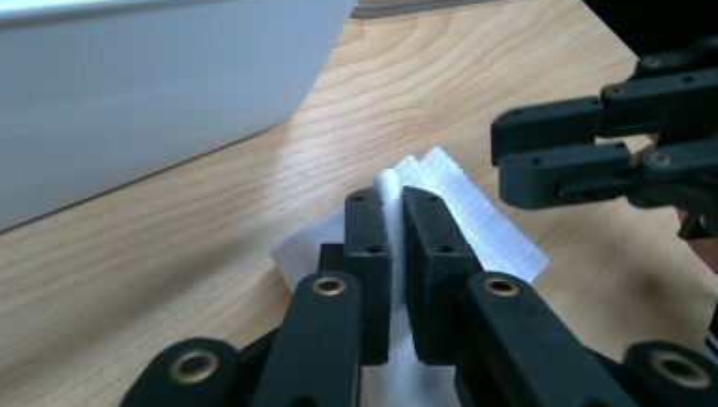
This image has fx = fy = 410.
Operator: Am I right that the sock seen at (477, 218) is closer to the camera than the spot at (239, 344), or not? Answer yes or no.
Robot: no
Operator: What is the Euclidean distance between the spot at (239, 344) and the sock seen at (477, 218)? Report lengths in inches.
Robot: 3.8 in
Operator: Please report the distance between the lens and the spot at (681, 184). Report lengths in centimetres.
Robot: 13.1 cm
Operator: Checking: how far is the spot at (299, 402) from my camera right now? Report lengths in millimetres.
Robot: 49 mm
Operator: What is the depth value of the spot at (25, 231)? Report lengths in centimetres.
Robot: 11.8 cm
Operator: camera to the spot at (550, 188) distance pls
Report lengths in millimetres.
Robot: 151 mm
